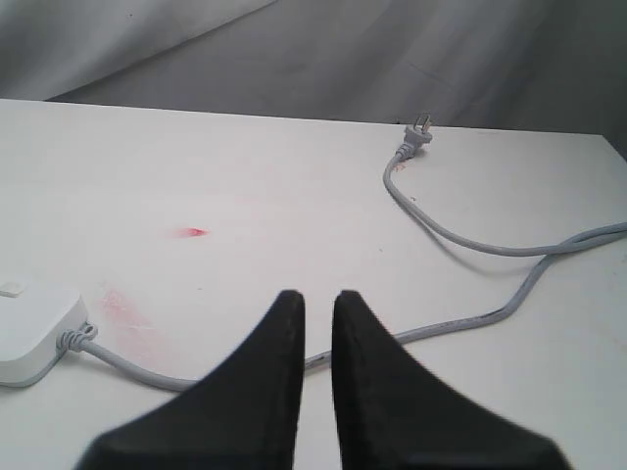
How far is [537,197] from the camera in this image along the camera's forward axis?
521mm

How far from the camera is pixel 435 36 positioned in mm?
877

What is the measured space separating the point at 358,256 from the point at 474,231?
0.403 feet

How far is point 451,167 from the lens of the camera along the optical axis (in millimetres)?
573

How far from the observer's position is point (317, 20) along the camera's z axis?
879mm

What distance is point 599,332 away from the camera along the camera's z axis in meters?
0.365

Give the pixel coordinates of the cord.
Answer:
[461,323]

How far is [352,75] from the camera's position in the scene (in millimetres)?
926

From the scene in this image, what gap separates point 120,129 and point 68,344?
1.244ft

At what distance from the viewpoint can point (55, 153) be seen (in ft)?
1.893

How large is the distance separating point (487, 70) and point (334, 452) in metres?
0.801

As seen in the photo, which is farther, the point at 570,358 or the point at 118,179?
the point at 118,179

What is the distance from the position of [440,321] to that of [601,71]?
2.520 feet

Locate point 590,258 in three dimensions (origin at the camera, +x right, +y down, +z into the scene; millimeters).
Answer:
(247, 37, 436)

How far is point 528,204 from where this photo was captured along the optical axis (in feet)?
1.672

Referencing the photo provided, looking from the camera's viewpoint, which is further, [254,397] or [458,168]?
[458,168]

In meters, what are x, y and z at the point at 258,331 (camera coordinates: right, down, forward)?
(-0.011, 0.022, 0.094)

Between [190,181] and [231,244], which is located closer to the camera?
[231,244]
